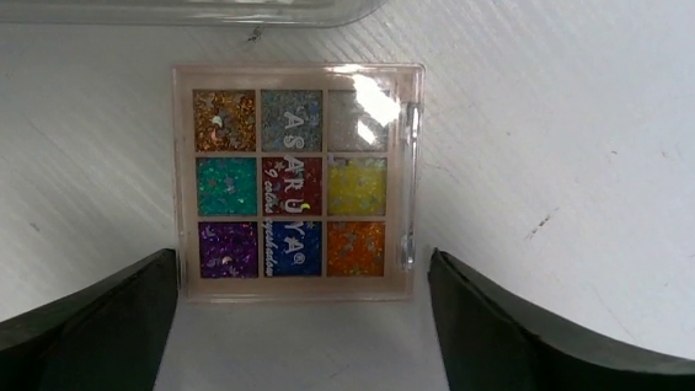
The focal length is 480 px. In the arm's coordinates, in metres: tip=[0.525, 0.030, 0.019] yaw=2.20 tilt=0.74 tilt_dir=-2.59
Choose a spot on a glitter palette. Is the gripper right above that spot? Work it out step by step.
Glitter palette: at (297, 183)
Going straight down, the gripper lands at: (303, 262)
Offset right in the image ~ -0.003 m
Offset up in the image ~ 0.025 m
Image right, in the arm's axes = (cos(yaw), sin(yaw)) = (cos(2.20), sin(2.20)) = (-0.589, 0.808)
Image up, in the arm's axes = (-sin(yaw), cos(yaw)) = (-0.808, -0.589)
Move = offset right * image right + offset up * image up = -0.003 * (-0.589, 0.808) + 0.025 * (-0.808, -0.589) = (-0.018, -0.017) m
New position = tip + move = (0.525, 0.030) + (-0.018, -0.017) = (0.507, 0.013) m
Length of the move = sqrt((-0.018)**2 + (-0.017)**2) = 0.025 m
Lined up (within 0.02 m)? 0.025 >= 0.02, so no
